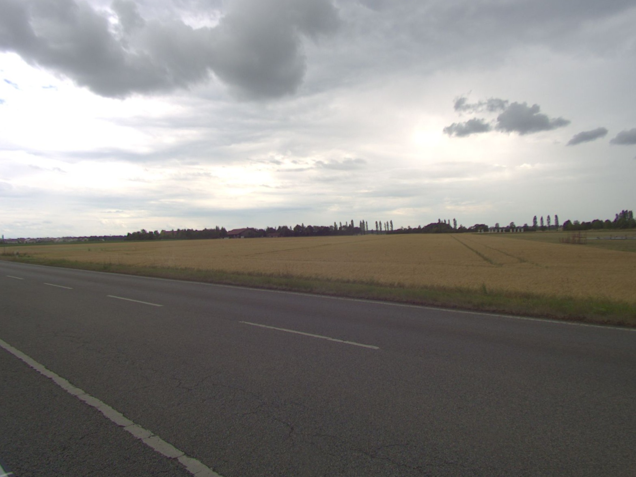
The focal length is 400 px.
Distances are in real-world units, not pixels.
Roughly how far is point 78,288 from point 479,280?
14216 mm

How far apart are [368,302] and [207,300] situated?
4.17 m

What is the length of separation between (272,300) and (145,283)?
725 cm

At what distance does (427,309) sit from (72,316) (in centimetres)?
755

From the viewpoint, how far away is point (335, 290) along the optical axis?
11735 millimetres

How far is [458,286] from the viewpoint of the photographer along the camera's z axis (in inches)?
509

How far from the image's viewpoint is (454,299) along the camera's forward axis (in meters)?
9.86

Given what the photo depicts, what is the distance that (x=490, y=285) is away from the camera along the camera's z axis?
1294 centimetres

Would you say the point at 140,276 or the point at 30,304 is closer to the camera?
the point at 30,304

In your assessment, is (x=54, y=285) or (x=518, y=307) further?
(x=54, y=285)

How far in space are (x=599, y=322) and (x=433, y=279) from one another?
7.10m

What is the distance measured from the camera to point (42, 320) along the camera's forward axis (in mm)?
7631

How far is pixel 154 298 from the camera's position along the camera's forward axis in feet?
35.7

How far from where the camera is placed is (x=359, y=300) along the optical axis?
10.6m

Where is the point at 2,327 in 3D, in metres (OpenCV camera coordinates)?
(-5.75, 1.57, 7.04)

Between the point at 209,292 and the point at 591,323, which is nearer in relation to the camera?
the point at 591,323

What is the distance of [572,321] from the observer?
7.78m

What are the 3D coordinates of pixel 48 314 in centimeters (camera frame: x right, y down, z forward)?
(-576, 158, 831)

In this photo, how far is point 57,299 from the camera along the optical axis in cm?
1077

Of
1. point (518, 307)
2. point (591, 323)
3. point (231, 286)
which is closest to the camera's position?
point (591, 323)

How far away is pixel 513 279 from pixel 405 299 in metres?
6.66

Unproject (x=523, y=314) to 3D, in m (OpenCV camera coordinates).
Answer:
(4.06, 1.47, 8.30)

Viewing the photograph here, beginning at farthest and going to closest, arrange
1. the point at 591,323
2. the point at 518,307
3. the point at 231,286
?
the point at 231,286
the point at 518,307
the point at 591,323
